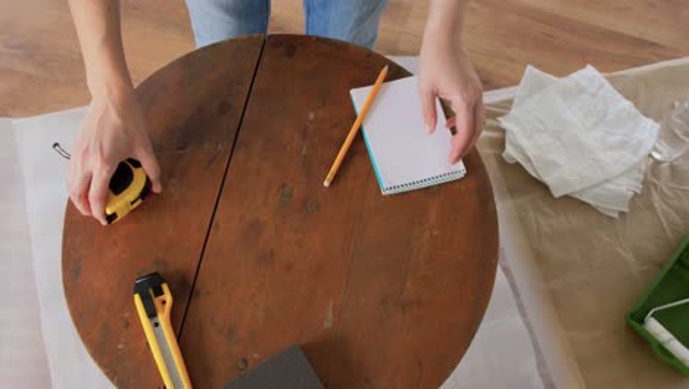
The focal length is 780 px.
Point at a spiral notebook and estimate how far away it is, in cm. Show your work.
Pixel: (405, 139)
Endpoints: (370, 87), (430, 184)
Size in pixels = sqrt((430 - 370)**2 + (184 - 87)**2) = 114 px
Physical size ~ 14.6 cm
Distance = focal length * physical size / size in pixels = 780 * 14.6 / 114 = 99.9 cm
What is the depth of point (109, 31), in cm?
92.9
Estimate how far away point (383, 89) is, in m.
1.019
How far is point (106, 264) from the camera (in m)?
0.910
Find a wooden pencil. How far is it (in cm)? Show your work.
Pixel: (355, 128)
Endpoints: (324, 186), (386, 65)
Size in pixels = sqrt((386 - 324)**2 + (186 - 65)**2) = 136 px
Physical size ~ 17.0 cm
Distance = focal length * physical size / size in pixels = 780 * 17.0 / 136 = 97.5 cm
